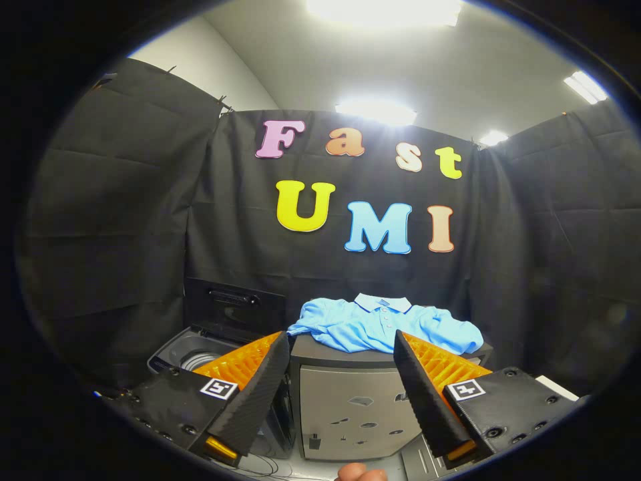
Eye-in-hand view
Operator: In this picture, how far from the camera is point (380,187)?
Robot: approx. 114.4 cm
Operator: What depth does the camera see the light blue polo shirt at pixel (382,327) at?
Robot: approx. 38.0 cm
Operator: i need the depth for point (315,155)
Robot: approx. 117.5 cm
